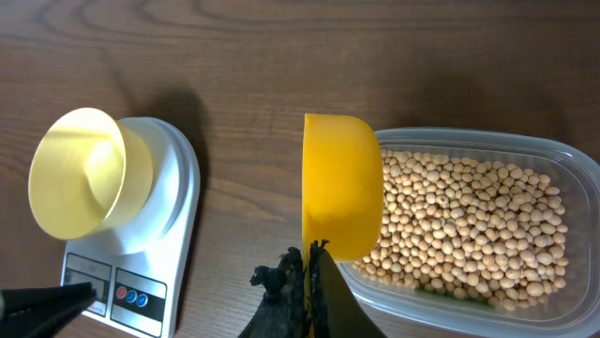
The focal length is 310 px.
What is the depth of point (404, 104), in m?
0.273
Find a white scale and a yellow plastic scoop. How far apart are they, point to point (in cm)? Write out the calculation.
White scale: pixel (129, 258), depth: about 30.9 cm
Yellow plastic scoop: pixel (342, 176), depth: about 11.0 cm
Offset across the image: about 20.8 cm
Depth offset = 30.9 - 11.0 = 19.9 cm
Straight-line distance = sqrt(offset across the image^2 + depth offset^2) = sqrt(20.8^2 + 19.9^2) = 28.8 cm
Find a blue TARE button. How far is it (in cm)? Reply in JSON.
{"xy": [132, 295], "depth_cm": 30.6}
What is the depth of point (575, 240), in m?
0.179
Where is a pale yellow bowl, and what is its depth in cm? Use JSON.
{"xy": [90, 174], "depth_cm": 31.8}
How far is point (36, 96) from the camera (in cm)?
43.2
